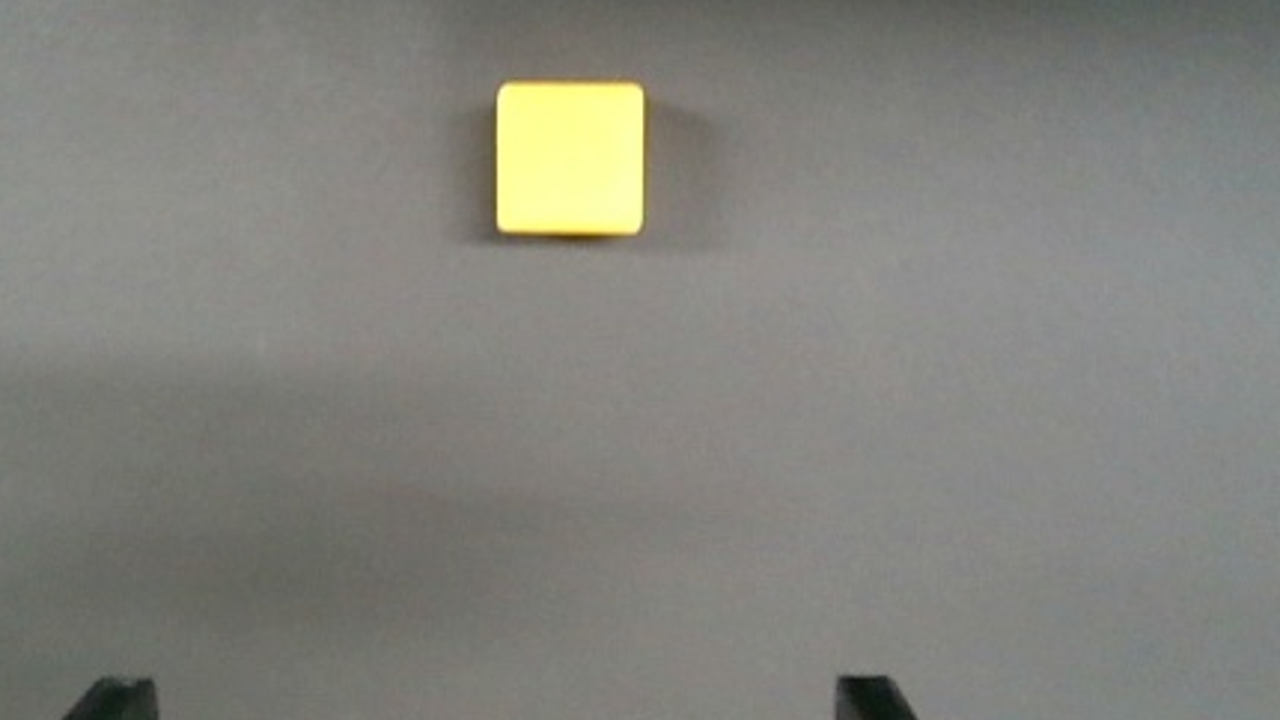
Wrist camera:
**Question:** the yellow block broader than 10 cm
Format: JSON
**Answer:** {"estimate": false}

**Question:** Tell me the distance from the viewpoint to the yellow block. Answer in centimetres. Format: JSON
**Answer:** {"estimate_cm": 39.9}

